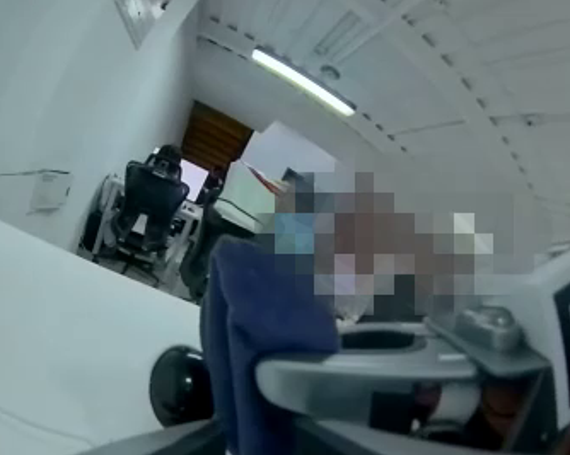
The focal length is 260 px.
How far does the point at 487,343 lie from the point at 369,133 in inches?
153.32

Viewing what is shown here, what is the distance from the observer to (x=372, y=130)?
3.566 meters

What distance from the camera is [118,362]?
227 millimetres

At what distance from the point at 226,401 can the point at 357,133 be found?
12.899 feet

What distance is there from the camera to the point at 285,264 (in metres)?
0.135

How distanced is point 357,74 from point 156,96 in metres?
2.075

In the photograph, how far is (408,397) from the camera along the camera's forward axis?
0.085 meters

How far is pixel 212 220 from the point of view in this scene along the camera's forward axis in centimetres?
151.9

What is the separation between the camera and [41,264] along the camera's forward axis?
1.025 feet

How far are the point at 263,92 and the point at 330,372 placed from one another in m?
4.138

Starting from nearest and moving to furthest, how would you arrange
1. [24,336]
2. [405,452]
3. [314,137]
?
[405,452] < [24,336] < [314,137]

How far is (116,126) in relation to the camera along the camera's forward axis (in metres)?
1.603

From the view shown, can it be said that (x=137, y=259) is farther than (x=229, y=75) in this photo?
No

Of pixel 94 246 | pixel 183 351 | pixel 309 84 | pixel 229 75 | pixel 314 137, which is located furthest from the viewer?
pixel 314 137

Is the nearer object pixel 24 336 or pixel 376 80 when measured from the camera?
pixel 24 336

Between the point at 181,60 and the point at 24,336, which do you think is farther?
the point at 181,60

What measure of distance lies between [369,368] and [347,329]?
0.218ft

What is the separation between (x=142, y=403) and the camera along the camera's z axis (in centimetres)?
19.1

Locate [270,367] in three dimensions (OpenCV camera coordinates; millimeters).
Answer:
(-5, 64, 106)

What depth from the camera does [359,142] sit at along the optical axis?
3.923 meters

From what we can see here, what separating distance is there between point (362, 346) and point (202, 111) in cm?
545.0

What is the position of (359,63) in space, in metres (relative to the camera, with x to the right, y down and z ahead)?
(0.788, -1.728, 2.604)

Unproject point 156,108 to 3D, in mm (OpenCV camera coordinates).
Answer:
(-1250, -1275, 2424)
